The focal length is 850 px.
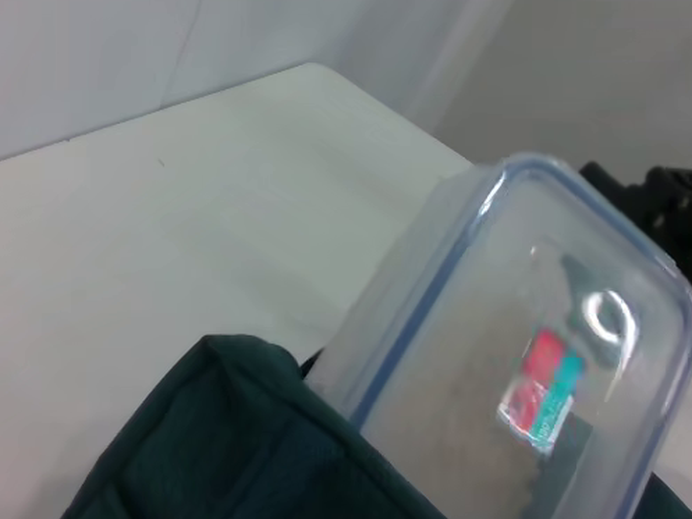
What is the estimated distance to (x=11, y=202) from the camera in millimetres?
498

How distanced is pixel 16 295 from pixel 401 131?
488 mm

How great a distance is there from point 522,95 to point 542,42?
0.356ft

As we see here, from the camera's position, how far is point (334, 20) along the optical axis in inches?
33.83

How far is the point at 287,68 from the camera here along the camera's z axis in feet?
2.733

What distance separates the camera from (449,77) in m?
1.565

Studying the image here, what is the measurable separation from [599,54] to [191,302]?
1314mm

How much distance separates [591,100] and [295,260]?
1.220 m

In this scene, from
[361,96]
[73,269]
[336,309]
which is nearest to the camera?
[73,269]

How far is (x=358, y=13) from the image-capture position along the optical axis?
0.909 m

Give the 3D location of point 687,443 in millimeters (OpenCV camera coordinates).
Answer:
(247, 133, 638)

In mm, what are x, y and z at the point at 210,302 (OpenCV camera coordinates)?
(-82, 26, 513)

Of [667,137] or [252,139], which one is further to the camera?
[667,137]

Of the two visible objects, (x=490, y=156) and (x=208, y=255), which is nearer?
(x=208, y=255)

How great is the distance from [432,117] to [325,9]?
0.901m

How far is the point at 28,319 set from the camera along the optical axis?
1.426 feet

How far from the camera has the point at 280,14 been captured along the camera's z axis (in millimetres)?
736

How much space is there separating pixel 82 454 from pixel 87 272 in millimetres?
129

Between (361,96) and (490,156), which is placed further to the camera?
(490,156)

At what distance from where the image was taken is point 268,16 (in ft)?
2.349

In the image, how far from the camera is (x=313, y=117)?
779 mm

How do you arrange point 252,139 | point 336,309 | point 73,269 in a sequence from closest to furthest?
point 73,269
point 336,309
point 252,139

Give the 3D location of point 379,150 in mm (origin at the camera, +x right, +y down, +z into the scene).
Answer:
(31, -101, 791)
